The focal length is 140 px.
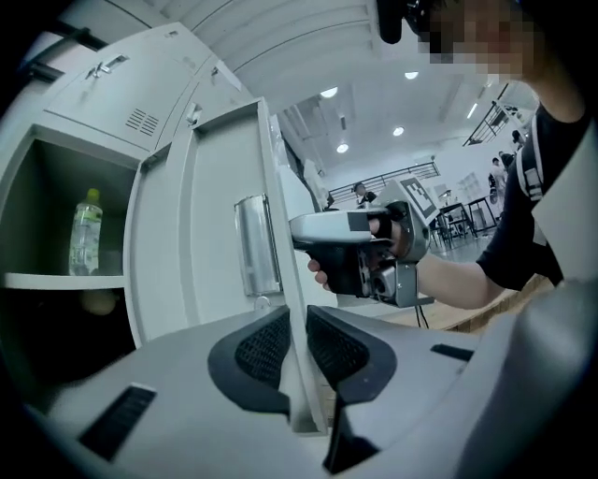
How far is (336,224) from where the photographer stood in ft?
0.38

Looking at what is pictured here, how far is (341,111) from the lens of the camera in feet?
11.77

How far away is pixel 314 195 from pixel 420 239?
5.348 ft

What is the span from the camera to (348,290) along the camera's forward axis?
143 millimetres

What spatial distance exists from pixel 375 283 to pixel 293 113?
5.18 m

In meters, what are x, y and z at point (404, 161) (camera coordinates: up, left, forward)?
(3.435, -4.752, 5.090)

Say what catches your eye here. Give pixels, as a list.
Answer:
- handle (254, 246)
- green-capped bottle (87, 235)

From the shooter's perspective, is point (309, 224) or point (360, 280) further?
point (360, 280)

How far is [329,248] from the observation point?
0.489 feet

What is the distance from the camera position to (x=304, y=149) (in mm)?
5180

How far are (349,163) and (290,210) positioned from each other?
6901 millimetres

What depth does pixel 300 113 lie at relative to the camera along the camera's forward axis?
3.58 m

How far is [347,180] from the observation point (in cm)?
643.2

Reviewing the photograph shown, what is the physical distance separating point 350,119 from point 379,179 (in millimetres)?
3043

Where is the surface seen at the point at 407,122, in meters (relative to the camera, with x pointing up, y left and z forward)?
(4.386, -4.139, 3.681)

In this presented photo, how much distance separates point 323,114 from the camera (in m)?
3.70

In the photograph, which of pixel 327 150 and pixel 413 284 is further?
pixel 327 150

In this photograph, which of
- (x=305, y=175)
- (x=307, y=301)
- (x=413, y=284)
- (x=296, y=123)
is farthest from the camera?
(x=296, y=123)
